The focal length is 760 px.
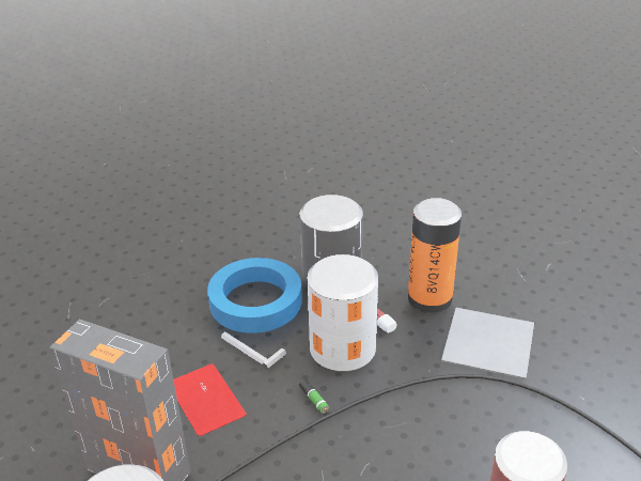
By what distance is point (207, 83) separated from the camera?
1442 millimetres

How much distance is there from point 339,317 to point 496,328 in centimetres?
20.9

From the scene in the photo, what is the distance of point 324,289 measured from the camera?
771 millimetres

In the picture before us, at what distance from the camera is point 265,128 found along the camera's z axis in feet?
4.234

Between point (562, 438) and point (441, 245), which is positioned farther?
point (441, 245)

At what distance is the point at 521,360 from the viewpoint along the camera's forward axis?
2.736 ft

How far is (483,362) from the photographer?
2.730ft

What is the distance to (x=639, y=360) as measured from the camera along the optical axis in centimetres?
83.4

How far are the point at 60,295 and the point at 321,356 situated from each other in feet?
1.146

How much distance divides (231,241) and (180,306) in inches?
5.60

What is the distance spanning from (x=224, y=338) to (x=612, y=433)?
0.422m

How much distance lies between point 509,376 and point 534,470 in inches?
10.36

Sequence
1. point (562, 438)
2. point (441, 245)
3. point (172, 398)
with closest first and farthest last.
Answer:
1. point (172, 398)
2. point (562, 438)
3. point (441, 245)

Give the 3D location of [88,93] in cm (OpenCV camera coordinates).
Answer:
(-43.4, -27.4, 141.6)

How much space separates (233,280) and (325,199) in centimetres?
15.4

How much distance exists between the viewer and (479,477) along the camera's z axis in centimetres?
71.6

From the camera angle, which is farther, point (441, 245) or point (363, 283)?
point (441, 245)

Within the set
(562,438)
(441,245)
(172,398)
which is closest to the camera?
(172,398)

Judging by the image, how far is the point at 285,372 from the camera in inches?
32.66

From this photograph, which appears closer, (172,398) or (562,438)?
(172,398)

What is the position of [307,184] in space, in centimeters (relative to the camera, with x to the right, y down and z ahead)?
(-2.0, -8.5, 114.3)

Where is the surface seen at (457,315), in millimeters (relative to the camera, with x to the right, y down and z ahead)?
(162, 89, 895)

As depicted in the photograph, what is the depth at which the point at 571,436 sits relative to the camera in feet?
2.468
